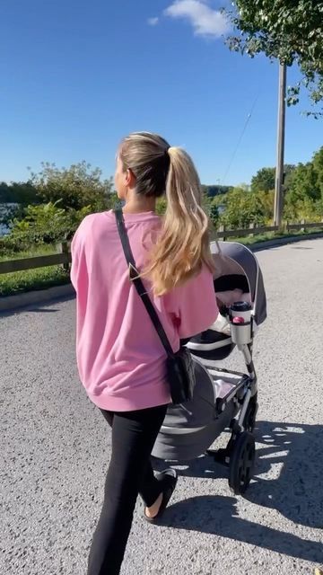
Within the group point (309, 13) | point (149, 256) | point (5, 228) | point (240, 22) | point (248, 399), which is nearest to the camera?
point (149, 256)

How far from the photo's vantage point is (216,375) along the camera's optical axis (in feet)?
11.4

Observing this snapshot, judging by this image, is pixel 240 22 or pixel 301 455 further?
pixel 240 22

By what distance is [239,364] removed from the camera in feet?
17.1

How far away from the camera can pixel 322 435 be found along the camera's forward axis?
142 inches

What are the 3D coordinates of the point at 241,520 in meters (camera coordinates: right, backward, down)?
(0.43, -2.66, 1.26)

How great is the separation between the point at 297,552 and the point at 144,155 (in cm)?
204

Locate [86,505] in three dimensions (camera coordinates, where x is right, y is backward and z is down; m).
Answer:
(-0.42, -2.77, 1.23)

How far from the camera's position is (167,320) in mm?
1879

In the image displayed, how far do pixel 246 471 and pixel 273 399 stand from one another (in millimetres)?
1468

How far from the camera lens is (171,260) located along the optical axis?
1741 millimetres

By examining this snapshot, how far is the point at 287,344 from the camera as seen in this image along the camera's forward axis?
6.04m

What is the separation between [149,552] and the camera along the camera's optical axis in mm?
2398

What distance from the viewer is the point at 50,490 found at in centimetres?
291

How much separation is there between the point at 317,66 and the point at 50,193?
20651 mm

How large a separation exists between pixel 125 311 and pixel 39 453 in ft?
6.45

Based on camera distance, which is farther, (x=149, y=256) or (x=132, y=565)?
(x=132, y=565)

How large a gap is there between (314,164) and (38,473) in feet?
196

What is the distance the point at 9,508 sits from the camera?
9.04ft

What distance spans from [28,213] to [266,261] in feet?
25.2

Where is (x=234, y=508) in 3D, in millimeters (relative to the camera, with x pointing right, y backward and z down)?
(411, -2760, 1242)

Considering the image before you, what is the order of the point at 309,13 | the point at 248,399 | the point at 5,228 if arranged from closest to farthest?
the point at 248,399 < the point at 309,13 < the point at 5,228

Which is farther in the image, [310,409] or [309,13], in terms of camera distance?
[309,13]
